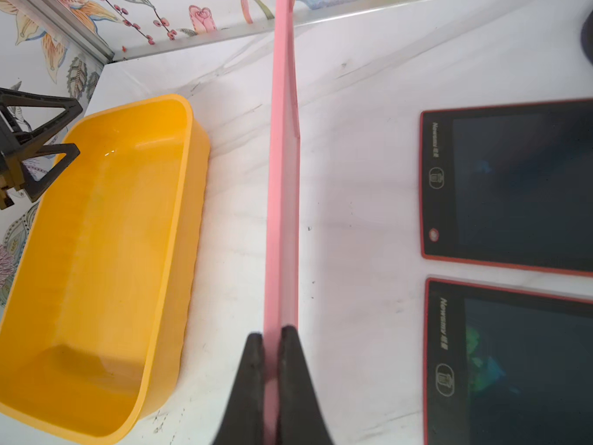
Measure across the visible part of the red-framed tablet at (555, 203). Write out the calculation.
Real size ≈ 14.4 cm
Opposite edges: (555, 102), (555, 270)
Size in pixels = 270 − 102 = 168 px
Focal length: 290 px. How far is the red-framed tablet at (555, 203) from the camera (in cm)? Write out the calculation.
Depth = focal length × real size / size in pixels = 290 × 14.4 / 168 = 24.9 cm
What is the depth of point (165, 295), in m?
0.28
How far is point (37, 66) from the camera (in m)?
0.54
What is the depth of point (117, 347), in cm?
36.5
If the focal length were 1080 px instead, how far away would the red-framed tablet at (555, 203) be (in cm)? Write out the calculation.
Depth = focal length × real size / size in pixels = 1080 × 14.4 / 168 = 92.6 cm
